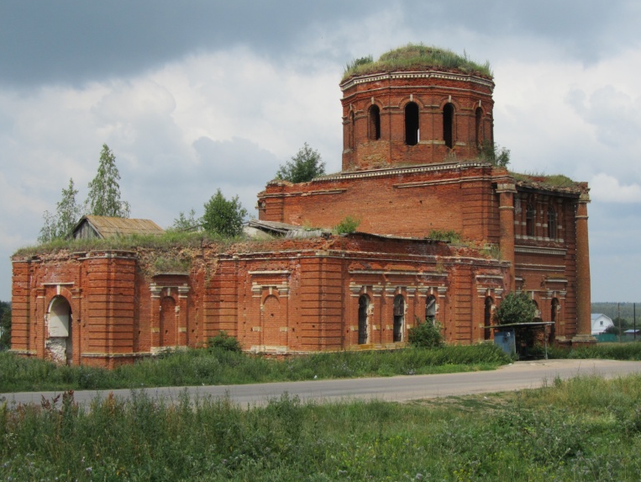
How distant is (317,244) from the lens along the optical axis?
30737 millimetres

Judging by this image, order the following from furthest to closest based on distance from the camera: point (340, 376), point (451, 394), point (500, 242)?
point (500, 242)
point (340, 376)
point (451, 394)

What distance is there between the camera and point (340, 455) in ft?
40.3

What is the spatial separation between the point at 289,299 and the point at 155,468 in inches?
788

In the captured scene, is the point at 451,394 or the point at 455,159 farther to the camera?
the point at 455,159

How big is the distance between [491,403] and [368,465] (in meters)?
8.53

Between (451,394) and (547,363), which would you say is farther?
(547,363)

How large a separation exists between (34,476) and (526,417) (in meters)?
8.59

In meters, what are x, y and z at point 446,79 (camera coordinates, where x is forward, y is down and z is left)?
(41.97, -8.05, -6.29)

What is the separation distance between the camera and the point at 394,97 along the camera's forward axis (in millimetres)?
41650

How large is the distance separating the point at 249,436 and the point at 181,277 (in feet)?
66.3

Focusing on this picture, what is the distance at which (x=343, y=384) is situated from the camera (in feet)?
80.6

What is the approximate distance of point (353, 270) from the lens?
1245 inches

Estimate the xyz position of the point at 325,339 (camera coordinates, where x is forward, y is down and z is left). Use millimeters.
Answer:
(30334, 3537, -181)

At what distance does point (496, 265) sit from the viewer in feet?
125

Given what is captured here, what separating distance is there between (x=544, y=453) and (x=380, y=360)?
16.5m

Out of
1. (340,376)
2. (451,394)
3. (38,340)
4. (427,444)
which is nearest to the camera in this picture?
(427,444)

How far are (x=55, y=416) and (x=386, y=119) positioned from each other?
31307mm

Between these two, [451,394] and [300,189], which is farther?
[300,189]

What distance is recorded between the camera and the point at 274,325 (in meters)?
31.6

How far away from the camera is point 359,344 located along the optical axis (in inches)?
1258

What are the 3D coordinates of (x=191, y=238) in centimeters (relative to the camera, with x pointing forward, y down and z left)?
(3290, -10, 503)

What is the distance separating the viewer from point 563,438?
13278mm
